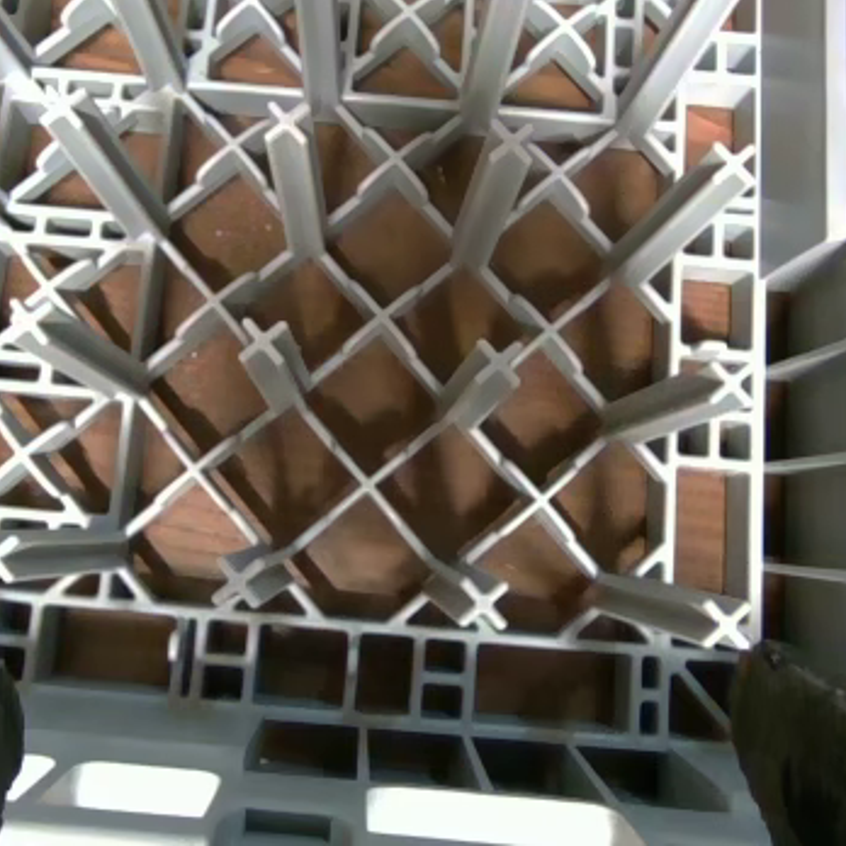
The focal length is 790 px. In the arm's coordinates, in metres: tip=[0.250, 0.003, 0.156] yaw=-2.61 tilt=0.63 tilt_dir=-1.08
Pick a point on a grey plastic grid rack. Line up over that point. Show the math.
Grey plastic grid rack: pixel (786, 222)
Spot straight below the gripper: (349, 599)
Gap right in the picture ~ 0.137 m
Gap up in the picture ~ 0.120 m
Picture right, in the arm's axes = (cos(yaw), sin(yaw)) = (cos(-2.61), sin(-2.61)) = (-0.862, -0.507)
Picture up, in the arm's axes = (-sin(yaw), cos(yaw)) = (0.507, -0.862)
Move = gap right * picture right + gap up * picture up = 0.137 * (-0.862, -0.507) + 0.120 * (0.507, -0.862) = (-0.057, -0.173) m
Target = tip + move = (0.250, 0.003) + (-0.057, -0.173) = (0.193, -0.170) m
Distance to move = sqrt((-0.057)**2 + (-0.173)**2) = 0.182 m
Already lined up (within 0.02 m)? 0.182 >= 0.02, so no
